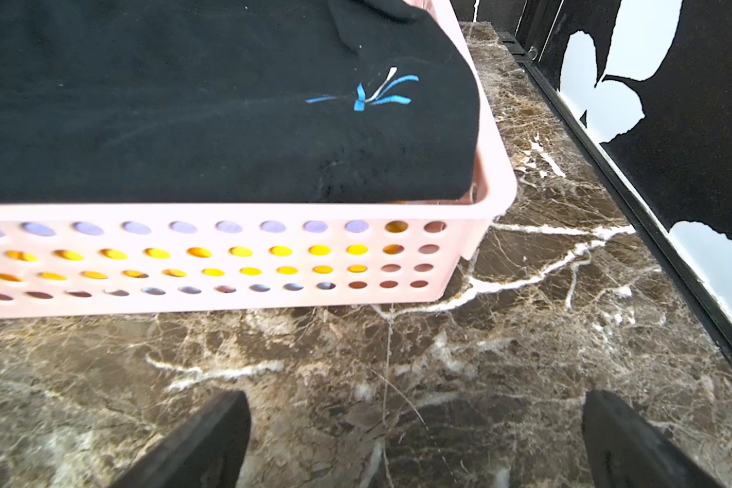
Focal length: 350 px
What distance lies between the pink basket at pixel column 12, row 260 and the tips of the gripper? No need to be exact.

6 in

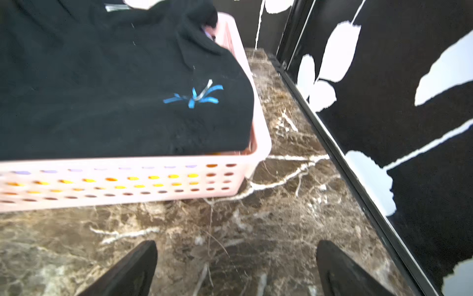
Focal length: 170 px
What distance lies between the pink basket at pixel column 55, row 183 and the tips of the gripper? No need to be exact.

5 in

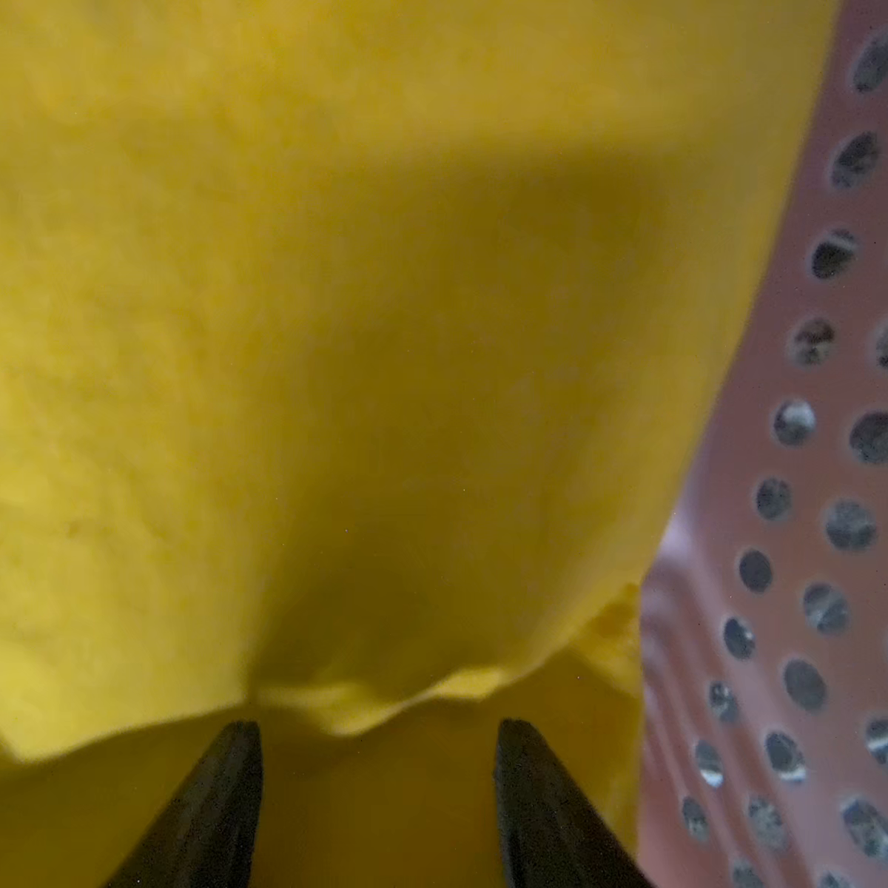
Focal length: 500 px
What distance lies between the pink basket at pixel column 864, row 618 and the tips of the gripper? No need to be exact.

3 in

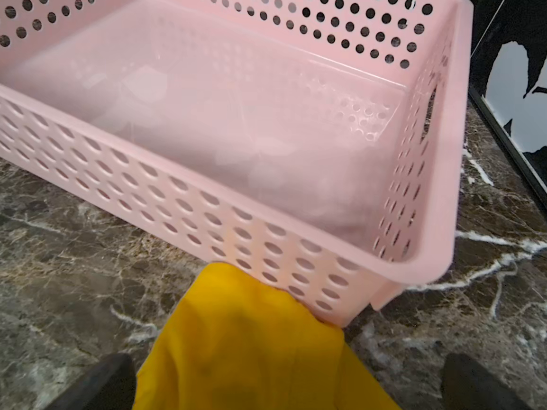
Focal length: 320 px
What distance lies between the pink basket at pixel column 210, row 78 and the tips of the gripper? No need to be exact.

9 in

